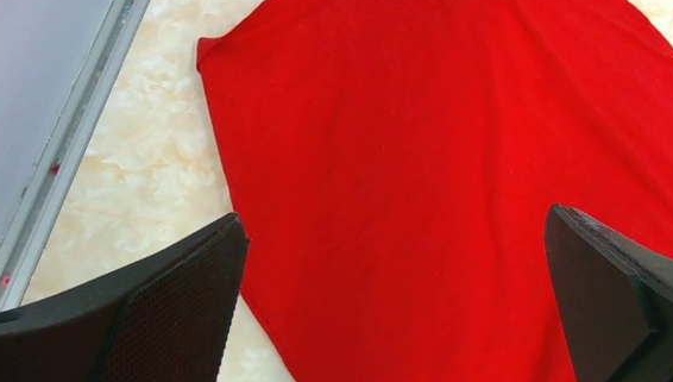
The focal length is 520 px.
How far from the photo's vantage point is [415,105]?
43.7 centimetres

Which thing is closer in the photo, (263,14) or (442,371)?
(442,371)

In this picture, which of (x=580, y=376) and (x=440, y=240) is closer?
(x=580, y=376)

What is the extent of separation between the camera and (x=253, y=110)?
428 millimetres

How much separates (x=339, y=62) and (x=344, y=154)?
0.286 ft

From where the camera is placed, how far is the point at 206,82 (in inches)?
17.11

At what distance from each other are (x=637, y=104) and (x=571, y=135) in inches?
3.03

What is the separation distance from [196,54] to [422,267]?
0.26m

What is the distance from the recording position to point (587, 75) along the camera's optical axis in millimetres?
447

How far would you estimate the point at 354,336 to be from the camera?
0.38 m

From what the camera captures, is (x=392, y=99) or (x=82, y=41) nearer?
(x=392, y=99)

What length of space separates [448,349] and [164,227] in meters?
0.23

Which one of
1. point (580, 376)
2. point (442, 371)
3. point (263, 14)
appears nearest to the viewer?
point (580, 376)

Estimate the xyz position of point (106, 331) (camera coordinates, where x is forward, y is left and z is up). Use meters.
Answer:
(0.084, 0.034, -0.021)

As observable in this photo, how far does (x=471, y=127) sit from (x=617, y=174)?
0.435 feet

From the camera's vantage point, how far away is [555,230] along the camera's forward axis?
5.39 inches

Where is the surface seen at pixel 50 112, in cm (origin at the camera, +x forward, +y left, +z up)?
(47.9, 24.9, 7.0)

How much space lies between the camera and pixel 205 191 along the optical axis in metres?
0.42

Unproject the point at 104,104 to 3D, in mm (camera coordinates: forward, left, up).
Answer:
(445, 190, 73)

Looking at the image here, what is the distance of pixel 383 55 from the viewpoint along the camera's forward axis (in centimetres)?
45.3

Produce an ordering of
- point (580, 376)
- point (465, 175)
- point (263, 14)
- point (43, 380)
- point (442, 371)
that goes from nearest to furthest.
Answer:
point (43, 380) → point (580, 376) → point (442, 371) → point (465, 175) → point (263, 14)

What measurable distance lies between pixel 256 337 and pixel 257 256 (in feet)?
0.19

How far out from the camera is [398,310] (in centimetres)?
38.2
